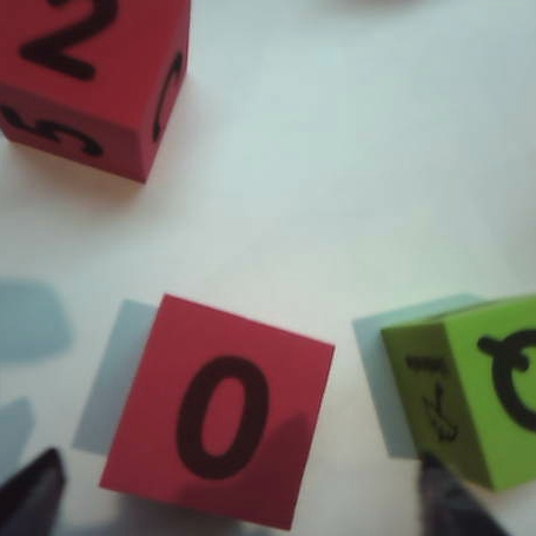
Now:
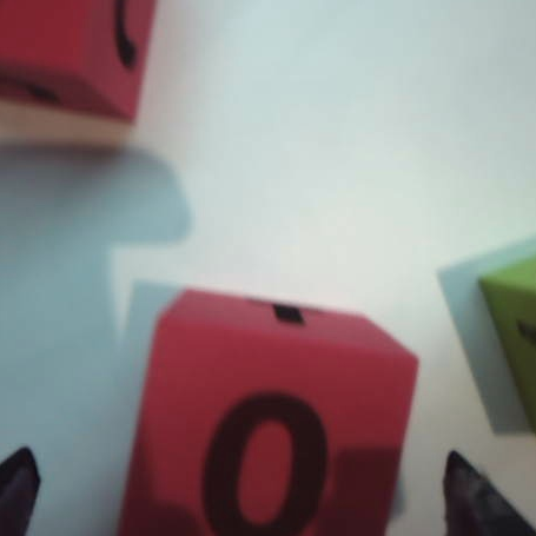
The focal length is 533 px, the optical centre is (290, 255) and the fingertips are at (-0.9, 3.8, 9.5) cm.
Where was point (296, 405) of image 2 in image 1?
[249, 368]
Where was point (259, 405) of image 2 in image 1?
[224, 363]
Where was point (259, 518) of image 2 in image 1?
[216, 451]
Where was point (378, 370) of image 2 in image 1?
[307, 351]
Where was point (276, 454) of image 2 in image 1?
[232, 402]
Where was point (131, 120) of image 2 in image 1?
[144, 183]
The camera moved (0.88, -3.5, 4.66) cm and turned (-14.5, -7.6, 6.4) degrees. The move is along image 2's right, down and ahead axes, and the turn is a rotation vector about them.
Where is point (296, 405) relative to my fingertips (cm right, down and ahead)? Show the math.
Same point in image 1: (249, 368)
Lens distortion: small
Without the rotation = (249, 368) rotated by (14.5, 7.6, -6.4) degrees = (325, 231)
Shift in y = 231 - 405 = -174 px
Pixels from centre = 231 - 255 = -24 px
Depth = (focal length * move down - pixels from centre * move ahead) / shift = (533 * (-3.5) - (-24) * 4.66) / (-174) = (-1865.5 - (-111.84)) / (-174) = -1753.66 / (-174) = 10.1 cm
Right of the camera = (x - centre x) * depth / focal length = (296 - 290) * 10.1 / 533 = 0.1 cm
Down from the camera = (y - centre y) * depth / focal length = (405 - 255) * 10.1 / 533 = 2.8 cm
From the fingertips = (right, down, depth) - fingertips = (0.1, 2.8, 10.1) - (-0.9, 3.8, 9.5) = (1.0, -1.0, 0.6) cm
Between the fingers? maybe
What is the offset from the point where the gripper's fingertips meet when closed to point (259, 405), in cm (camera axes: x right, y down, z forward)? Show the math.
Same point in image 1: (224, 363)
Lens distortion: small
Without the rotation = (224, 363) rotated by (14.5, 7.6, -6.4) degrees = (301, 229)
Shift in y = 229 - 405 = -176 px
Pixels from centre = 229 - 255 = -26 px
Depth = (focal length * move down - pixels from centre * move ahead) / shift = (533 * (-3.5) - (-26) * 4.66) / (-176) = (-1865.5 - (-121.16)) / (-176) = -1744.34 / (-176) = 9.9 cm
Right of the camera = (x - centre x) * depth / focal length = (259 - 290) * 9.9 / 533 = -0.6 cm
Down from the camera = (y - centre y) * depth / focal length = (405 - 255) * 9.9 / 533 = 2.8 cm
From the fingertips = (right, down, depth) - fingertips = (-0.6, 2.8, 9.9) - (-0.9, 3.8, 9.5) = (0.3, -1.0, 0.4) cm
Between the fingers? maybe
